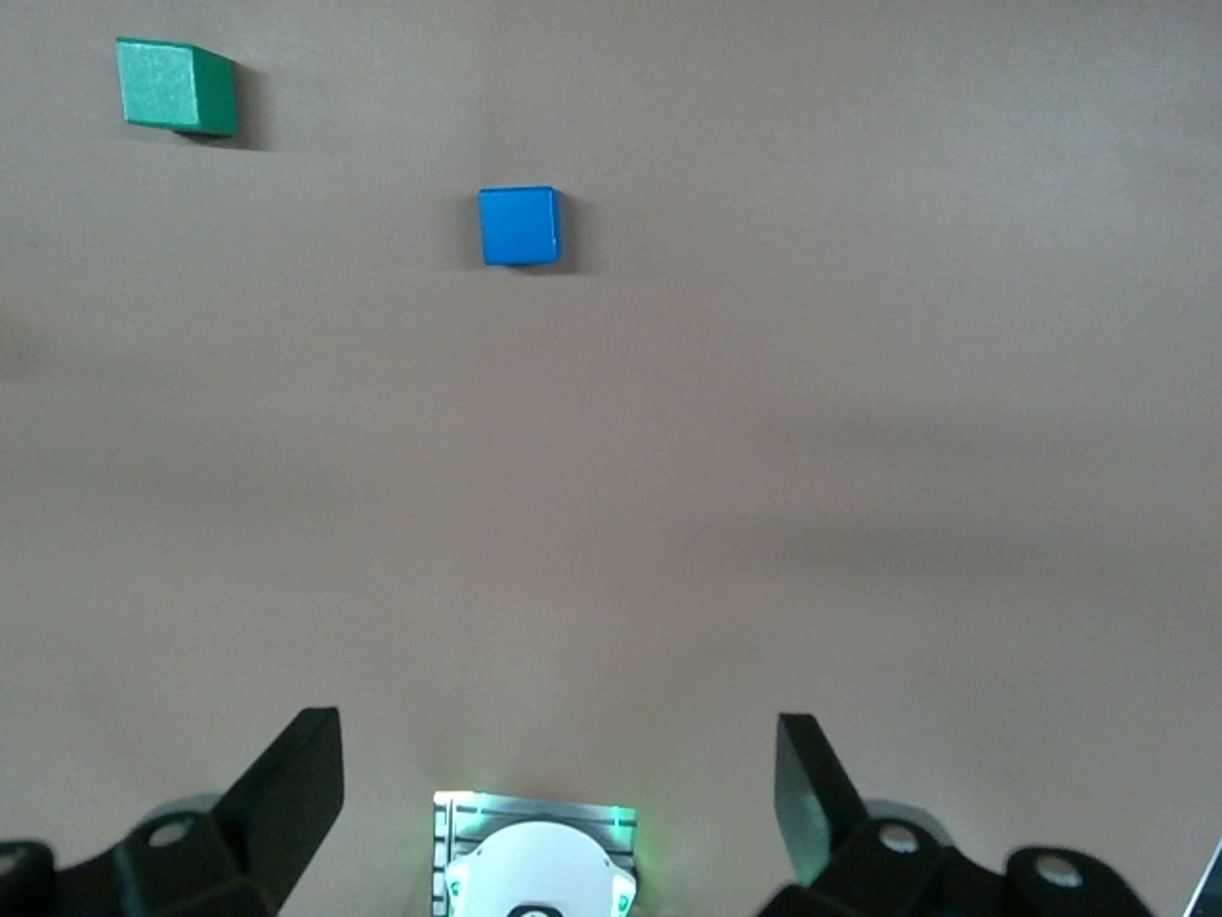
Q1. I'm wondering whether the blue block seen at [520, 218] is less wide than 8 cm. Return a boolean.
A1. true

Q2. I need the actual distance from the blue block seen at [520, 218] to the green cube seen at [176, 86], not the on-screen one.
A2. 23.2 cm

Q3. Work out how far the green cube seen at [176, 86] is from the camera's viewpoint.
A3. 47.0 cm

